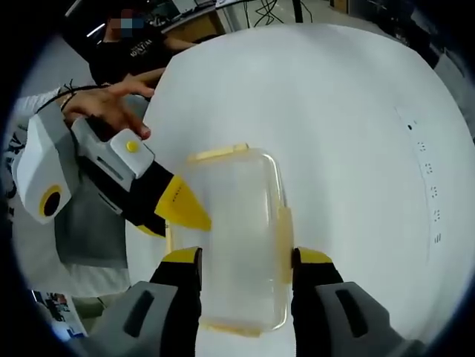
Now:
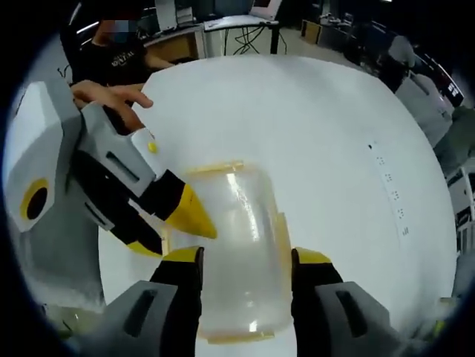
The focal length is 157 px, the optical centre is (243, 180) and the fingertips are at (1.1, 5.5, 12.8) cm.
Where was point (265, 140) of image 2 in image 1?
[280, 119]
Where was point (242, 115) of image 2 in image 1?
[259, 92]
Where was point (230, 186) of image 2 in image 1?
[233, 173]
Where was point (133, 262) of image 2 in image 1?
[153, 242]
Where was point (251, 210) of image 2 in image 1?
[255, 200]
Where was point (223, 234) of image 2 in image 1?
[226, 224]
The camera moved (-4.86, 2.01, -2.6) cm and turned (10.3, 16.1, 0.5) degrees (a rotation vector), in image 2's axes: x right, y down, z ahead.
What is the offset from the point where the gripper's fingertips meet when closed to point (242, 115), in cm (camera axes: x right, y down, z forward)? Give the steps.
Match in image 1: (259, 92)
Lens distortion: significant, but it mostly cancels in the depth
Corrected for the turn = (259, 92) rotated by (-10.3, -16.1, -0.5) degrees = (214, 125)
Disparity in x = 214 - 242 = -28 px
Pixels from centre = 214 - 243 = -29 px
Depth = (focal length · move right - pixels from centre · move ahead) / disparity = (157 · (-4.86) - (-29) · (-2.6)) / (-28) = (-763.02 - 75.4) / (-28) = -838.42 / (-28) = 29.9 cm
Right of the camera ≈ -0.2 cm
Down from the camera ≈ -13.2 cm
From the fingertips = (right, down, depth) - fingertips = (-0.2, -13.2, 29.9) - (1.1, 5.5, 12.8) = (-1.3, -18.7, 17.1) cm
Is that point where the fingertips would close? no
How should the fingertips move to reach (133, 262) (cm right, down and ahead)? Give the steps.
Match in image 1: (153, 242)
Lens distortion: significant, but it mostly cancels in the depth
Corrected for the turn = (153, 242) rotated by (-10.3, -16.1, -0.5) degrees = (65, 302)
Disparity in x = 65 - 133 = -68 px
Pixels from centre = 65 - 243 = -178 px
Depth = (focal length · move right - pixels from centre · move ahead) / disparity = (157 · (-4.86) - (-178) · (-2.6)) / (-68) = (-763.02 - 462.8) / (-68) = -1225.82 / (-68) = 18.0 cm
Right of the camera ≈ -17.4 cm
Down from the camera ≈ 12.9 cm
From the fingertips = (right, down, depth) - fingertips = (-17.4, 12.9, 18.0) - (1.1, 5.5, 12.8) = (-18.5, 7.4, 5.2) cm
Is that point where the fingertips would close? no
